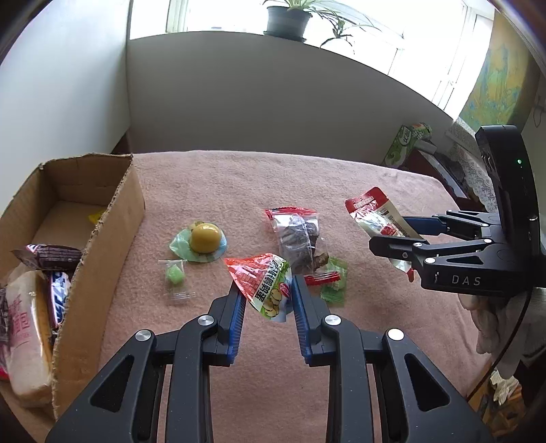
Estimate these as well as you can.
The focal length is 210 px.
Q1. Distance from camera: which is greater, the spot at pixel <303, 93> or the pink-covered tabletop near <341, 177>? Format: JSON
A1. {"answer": "spot at pixel <303, 93>"}

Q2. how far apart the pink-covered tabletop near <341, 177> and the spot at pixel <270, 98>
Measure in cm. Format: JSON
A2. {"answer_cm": 48.6}

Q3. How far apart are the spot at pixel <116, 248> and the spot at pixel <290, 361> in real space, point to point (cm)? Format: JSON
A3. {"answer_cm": 15.9}

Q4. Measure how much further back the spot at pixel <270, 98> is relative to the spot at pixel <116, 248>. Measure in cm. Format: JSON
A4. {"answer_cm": 48.1}

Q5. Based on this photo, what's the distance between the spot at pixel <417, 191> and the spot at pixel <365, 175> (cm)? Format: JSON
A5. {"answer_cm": 13.7}

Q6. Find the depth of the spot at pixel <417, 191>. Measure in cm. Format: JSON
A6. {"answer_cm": 34.0}

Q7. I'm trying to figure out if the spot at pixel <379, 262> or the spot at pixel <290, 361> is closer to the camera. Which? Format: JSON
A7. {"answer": "spot at pixel <290, 361>"}

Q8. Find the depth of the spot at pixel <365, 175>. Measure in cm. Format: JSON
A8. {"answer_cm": 32.1}

